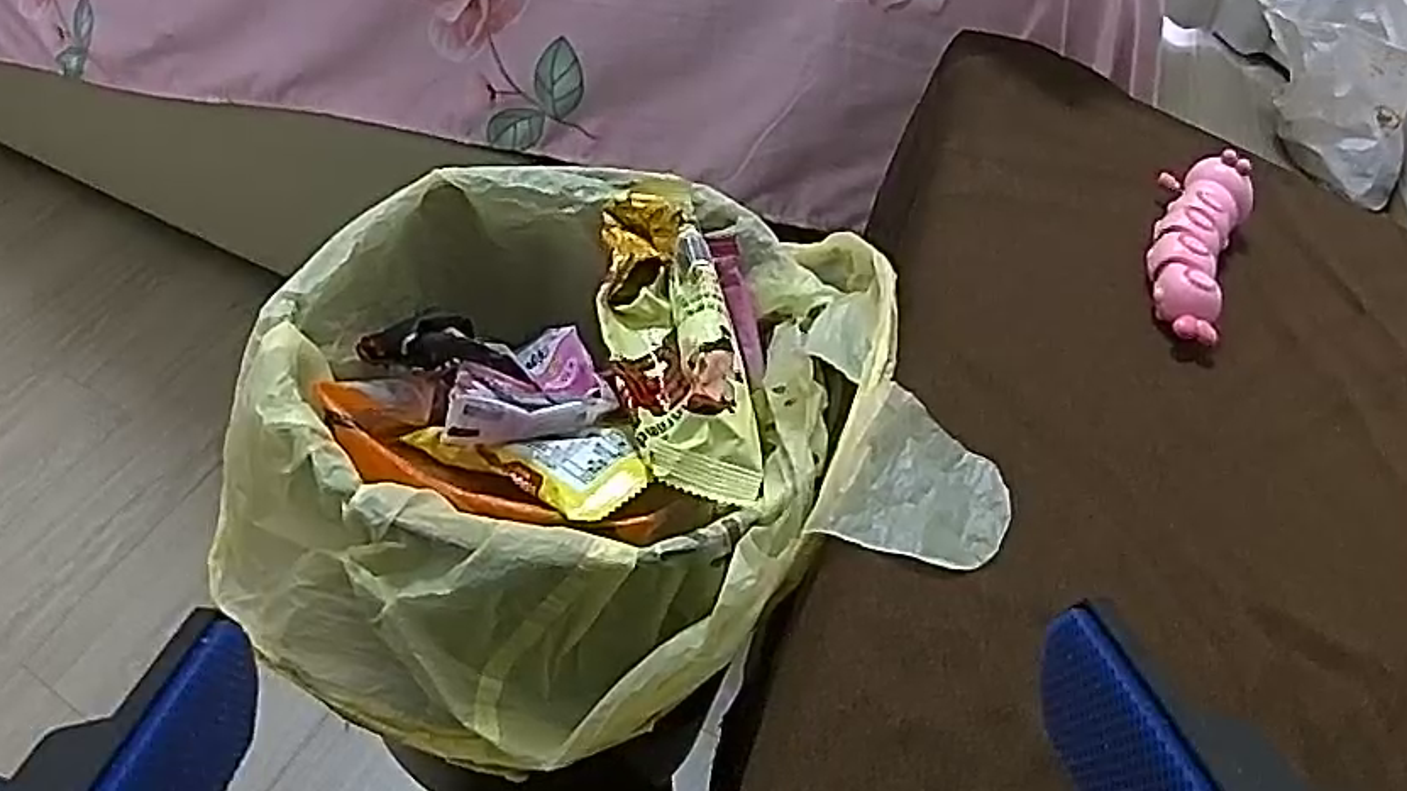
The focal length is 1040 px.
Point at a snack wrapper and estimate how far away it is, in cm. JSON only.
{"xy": [667, 329], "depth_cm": 38.0}
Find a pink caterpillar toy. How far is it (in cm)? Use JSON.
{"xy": [1204, 214], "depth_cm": 44.1}
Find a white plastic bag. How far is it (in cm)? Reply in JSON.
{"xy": [1345, 24], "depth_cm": 152.0}
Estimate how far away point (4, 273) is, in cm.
109.3
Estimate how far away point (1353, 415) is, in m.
0.390
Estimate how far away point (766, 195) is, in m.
0.744
